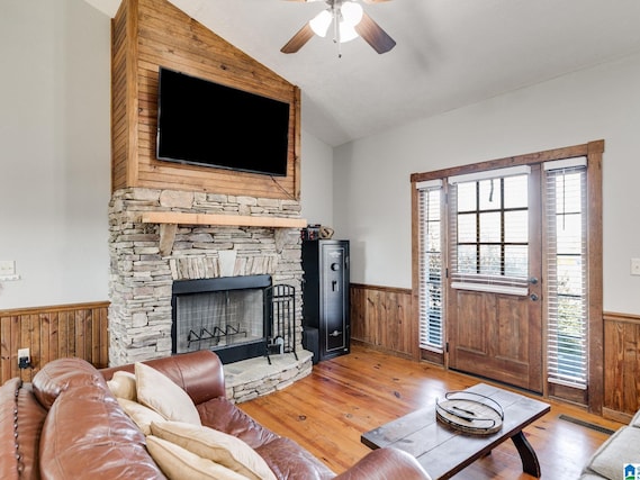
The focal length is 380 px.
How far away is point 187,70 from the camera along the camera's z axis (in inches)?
136

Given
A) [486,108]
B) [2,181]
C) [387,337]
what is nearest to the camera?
[2,181]

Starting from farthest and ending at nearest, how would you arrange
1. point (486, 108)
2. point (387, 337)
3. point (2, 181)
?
point (387, 337) > point (486, 108) > point (2, 181)

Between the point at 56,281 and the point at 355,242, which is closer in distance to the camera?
the point at 56,281

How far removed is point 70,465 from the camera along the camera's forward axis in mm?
928

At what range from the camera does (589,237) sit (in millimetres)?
3201

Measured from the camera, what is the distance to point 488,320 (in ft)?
12.7

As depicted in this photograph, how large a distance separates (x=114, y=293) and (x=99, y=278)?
26cm

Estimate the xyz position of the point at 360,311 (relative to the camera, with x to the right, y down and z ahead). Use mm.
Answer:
(540, 970, 5125)

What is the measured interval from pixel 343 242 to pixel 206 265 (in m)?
1.80

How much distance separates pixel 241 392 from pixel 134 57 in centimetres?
301

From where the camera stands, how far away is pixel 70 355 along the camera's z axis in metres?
3.40

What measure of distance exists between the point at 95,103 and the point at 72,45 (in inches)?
21.1

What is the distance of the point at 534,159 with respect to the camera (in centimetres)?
351

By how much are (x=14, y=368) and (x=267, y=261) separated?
240cm

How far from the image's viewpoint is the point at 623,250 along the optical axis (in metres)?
3.05

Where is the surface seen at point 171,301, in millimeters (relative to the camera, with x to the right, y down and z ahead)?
(-1345, 561, 3383)

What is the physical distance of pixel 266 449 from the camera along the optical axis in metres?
1.79

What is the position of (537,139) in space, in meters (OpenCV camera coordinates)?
(1.97, -0.91, 3.52)

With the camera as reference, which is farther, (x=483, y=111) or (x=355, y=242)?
(x=355, y=242)

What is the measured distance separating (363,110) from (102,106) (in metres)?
2.75

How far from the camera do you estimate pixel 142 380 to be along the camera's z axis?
1688 millimetres
